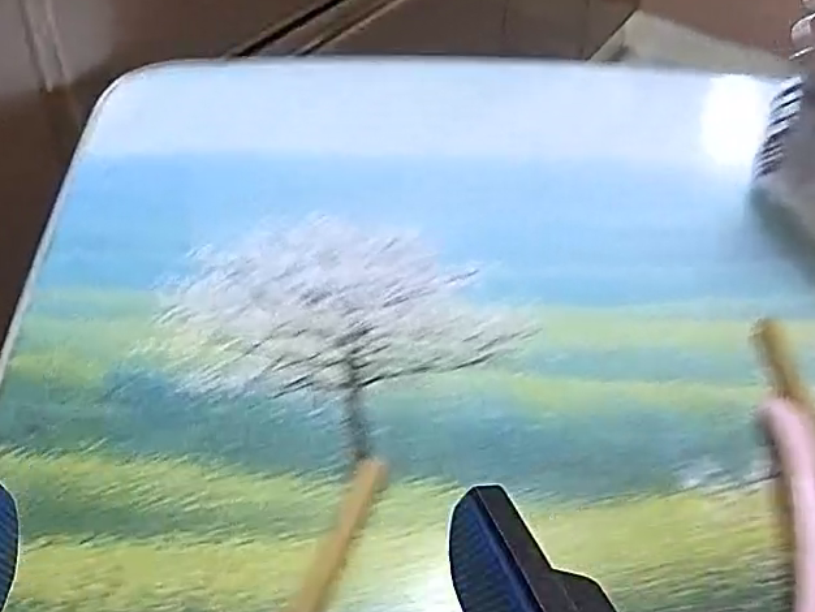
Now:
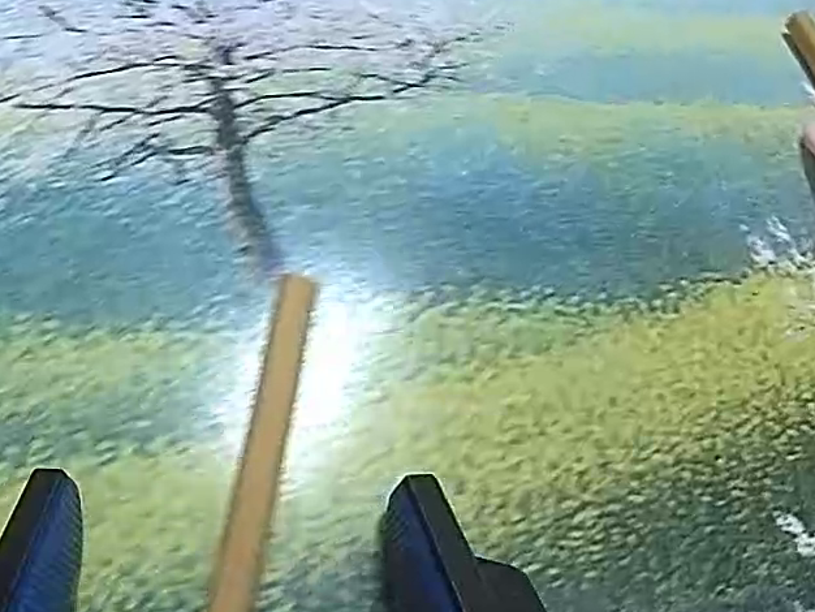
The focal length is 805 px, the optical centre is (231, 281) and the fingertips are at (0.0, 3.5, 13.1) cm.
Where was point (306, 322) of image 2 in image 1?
[377, 487]
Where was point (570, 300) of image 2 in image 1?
[545, 494]
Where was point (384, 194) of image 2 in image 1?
[438, 424]
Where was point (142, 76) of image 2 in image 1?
[307, 341]
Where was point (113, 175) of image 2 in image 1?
[282, 394]
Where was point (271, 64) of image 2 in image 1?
[386, 343]
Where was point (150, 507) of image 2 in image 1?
[270, 566]
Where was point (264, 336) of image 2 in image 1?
[350, 490]
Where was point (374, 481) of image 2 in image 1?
[400, 575]
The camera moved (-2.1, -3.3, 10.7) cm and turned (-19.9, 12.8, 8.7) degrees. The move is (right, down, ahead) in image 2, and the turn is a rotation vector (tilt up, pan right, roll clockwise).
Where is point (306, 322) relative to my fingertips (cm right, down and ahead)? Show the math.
Same point in image 1: (377, 487)
Lens distortion: small
With the camera's turn undone = (377, 487) rotated by (19.9, -12.8, -8.7) degrees = (200, 192)
Parallax in y = 192 - 322 = -130 px
Pixels from centre = 192 - 281 = -89 px
Depth = (focal length * move down - pixels from centre * move ahead) / parallax = (805 * (-3.3) - (-89) * 10.7) / (-130) = (-2656.5 - (-952.3)) / (-130) = -1704.2 / (-130) = 13.1 cm
Right of the camera = (x - centre x) * depth / focal length = (306 - 231) * 13.1 / 805 = 1.2 cm
Down from the camera = (y - centre y) * depth / focal length = (322 - 281) * 13.1 / 805 = 0.7 cm
From the fingertips = (right, down, depth) - fingertips = (1.2, 0.7, 13.1) - (0.0, 3.5, 13.1) = (1.2, -2.8, 0.0) cm
Between the fingers? no
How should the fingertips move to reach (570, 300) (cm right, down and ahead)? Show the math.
Same point in image 1: (545, 494)
Lens distortion: too large to triangulate
Depth ~ 14.4 cm
Right of the camera ~ 6.5 cm
Down from the camera ~ 0.3 cm
From the fingertips = (right, down, depth) - fingertips = (6.5, 0.3, 14.4) - (0.0, 3.5, 13.1) = (6.5, -3.2, 1.3) cm
Between the fingers? no
